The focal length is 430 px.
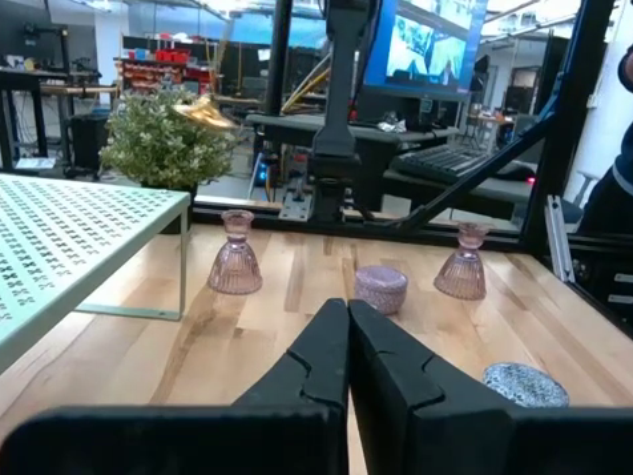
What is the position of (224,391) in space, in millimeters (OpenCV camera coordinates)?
(-75, 125, 346)

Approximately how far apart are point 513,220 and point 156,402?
2.483 ft

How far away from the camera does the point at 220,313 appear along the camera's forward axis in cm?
45.3

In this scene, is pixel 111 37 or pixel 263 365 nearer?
pixel 263 365

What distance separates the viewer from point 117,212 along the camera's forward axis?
33.1 cm

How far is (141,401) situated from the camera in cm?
32.3

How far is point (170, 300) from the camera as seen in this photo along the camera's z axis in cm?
46.5

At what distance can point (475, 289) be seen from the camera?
54.9 cm

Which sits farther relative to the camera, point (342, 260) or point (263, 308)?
point (342, 260)

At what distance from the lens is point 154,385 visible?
0.343 metres

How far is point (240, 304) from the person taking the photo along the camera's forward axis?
1.562 ft

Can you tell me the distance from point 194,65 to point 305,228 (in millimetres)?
3447

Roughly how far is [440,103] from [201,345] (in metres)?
1.179

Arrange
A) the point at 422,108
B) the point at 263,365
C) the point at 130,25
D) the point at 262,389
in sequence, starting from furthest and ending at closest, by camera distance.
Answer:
the point at 130,25, the point at 422,108, the point at 263,365, the point at 262,389

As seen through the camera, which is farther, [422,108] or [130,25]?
[130,25]

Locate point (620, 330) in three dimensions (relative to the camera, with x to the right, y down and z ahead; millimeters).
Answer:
(359, 110, 510)

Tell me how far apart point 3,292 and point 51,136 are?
3.822 m

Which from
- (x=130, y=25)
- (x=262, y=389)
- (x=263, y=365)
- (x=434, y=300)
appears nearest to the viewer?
(x=262, y=389)

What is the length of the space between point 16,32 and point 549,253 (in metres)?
3.916

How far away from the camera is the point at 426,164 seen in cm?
93.9

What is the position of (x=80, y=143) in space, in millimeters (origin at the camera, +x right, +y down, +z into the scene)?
(-1696, -677, 3044)

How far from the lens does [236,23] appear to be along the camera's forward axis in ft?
12.021

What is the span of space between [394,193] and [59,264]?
83.3 cm
